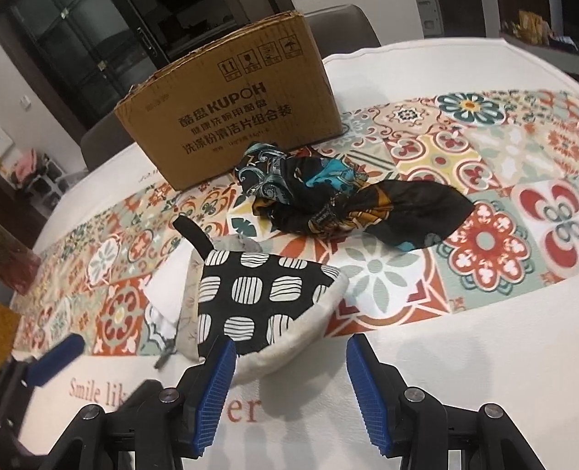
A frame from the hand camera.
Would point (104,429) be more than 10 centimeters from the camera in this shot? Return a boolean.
False
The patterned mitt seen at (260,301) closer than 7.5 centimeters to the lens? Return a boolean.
False
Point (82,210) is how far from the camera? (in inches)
About 22.1 inches.
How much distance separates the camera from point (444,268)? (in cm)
About 18.0 centimeters.
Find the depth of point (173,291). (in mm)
About 252 millimeters.
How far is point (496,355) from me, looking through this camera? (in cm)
About 13.0 centimeters.
